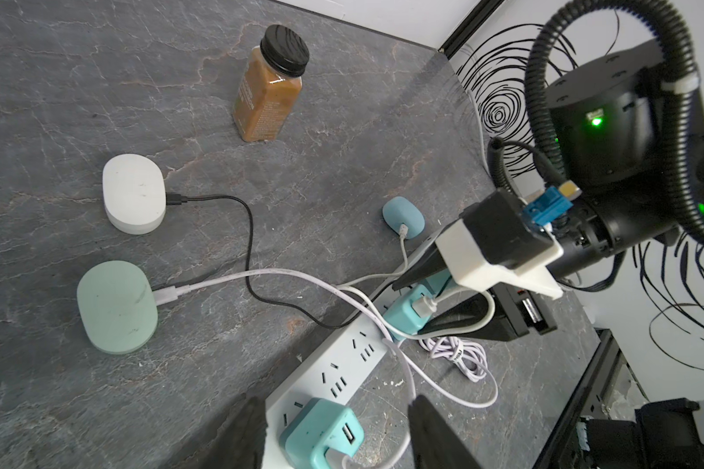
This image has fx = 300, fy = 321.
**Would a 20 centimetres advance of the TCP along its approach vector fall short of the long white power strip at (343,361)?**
no

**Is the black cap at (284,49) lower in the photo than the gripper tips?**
no

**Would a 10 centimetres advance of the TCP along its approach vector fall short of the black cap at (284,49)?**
yes

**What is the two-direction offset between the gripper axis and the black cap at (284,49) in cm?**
4.5 centimetres left / 10.8 centimetres up

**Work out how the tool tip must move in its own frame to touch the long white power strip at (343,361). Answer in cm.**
0.7 centimetres right / 12.2 centimetres down / 12.5 centimetres forward

